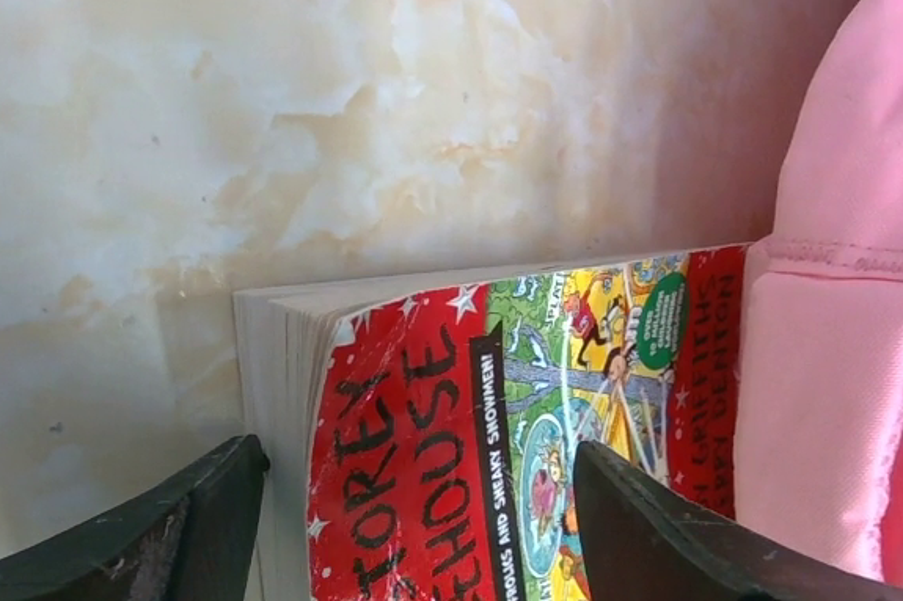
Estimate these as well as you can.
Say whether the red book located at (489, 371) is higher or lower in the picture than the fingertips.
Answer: higher
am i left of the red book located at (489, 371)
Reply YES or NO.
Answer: YES
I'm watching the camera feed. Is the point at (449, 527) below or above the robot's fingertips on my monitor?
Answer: below
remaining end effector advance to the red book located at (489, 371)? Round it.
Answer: about 2 cm
